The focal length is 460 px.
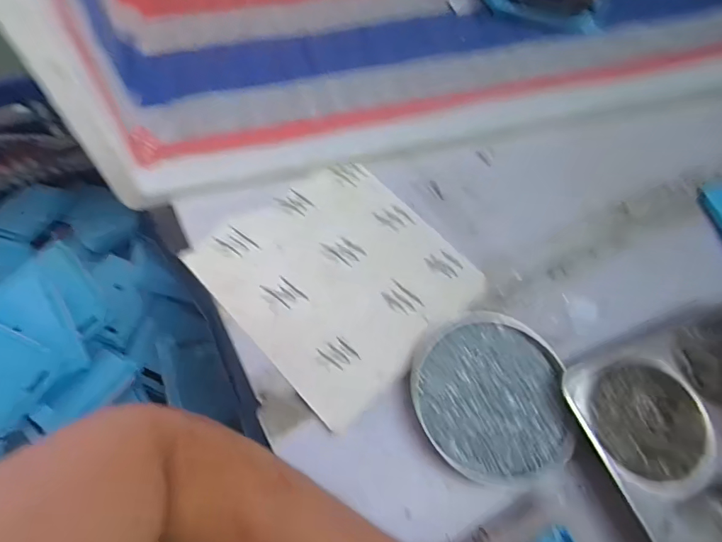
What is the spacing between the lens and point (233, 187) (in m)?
0.455

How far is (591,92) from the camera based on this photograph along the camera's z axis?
21.55 inches

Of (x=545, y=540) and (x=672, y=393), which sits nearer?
(x=545, y=540)

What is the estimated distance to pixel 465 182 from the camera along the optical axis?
51.4 centimetres

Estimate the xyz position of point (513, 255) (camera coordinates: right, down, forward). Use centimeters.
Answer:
(15.3, -1.5, 47.7)

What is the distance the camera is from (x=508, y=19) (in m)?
0.591

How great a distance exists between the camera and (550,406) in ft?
1.306

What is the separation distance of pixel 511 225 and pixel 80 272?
25.34 inches

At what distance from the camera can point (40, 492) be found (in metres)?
0.204

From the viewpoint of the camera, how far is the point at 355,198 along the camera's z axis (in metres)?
0.477

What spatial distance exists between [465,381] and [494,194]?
21.2 centimetres

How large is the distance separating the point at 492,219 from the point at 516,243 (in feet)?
0.119

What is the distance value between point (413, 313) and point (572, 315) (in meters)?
0.170

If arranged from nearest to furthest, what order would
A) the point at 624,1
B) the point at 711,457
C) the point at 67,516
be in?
the point at 67,516 → the point at 711,457 → the point at 624,1

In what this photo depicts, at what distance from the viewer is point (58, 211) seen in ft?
3.195

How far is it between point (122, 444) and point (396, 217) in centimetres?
32.0

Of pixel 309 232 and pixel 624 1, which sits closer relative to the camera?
pixel 309 232

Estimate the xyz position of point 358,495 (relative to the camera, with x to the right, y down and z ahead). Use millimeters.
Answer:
(-3, 181, 372)

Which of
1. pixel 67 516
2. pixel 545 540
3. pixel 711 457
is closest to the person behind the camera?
pixel 67 516

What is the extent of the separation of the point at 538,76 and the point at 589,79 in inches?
2.24

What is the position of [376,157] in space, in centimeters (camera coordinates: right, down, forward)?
(1.6, -12.5, 50.8)

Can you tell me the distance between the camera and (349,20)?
0.550 metres
